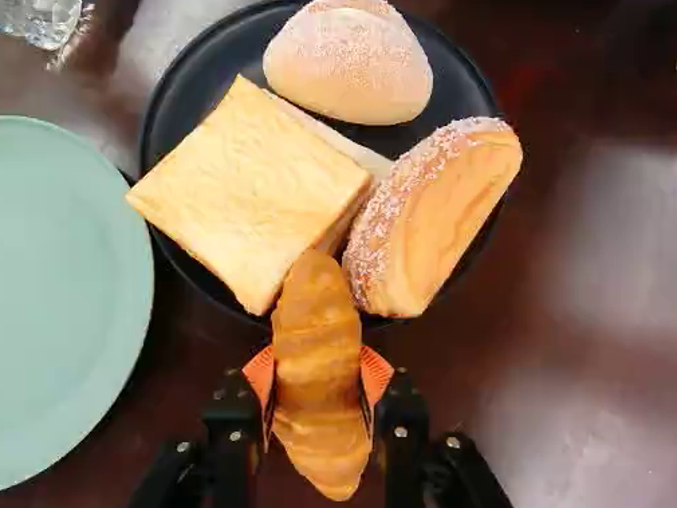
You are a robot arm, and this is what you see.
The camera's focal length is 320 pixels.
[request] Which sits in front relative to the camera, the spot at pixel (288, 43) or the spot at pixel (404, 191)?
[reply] From the camera's viewpoint, the closer of the spot at pixel (288, 43) and the spot at pixel (404, 191) is the spot at pixel (404, 191).
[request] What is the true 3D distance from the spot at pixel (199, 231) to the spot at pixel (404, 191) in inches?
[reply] The distance separating the spot at pixel (199, 231) and the spot at pixel (404, 191) is roughly 4.7 inches.
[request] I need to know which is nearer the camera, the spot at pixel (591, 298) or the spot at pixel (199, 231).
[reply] Of the spot at pixel (199, 231) and the spot at pixel (591, 298), the one nearer the lens is the spot at pixel (199, 231).
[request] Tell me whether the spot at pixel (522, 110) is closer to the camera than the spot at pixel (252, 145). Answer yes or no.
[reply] No.
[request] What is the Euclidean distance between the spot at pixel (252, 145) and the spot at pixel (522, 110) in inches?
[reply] The straight-line distance between the spot at pixel (252, 145) and the spot at pixel (522, 110) is 8.2 inches.
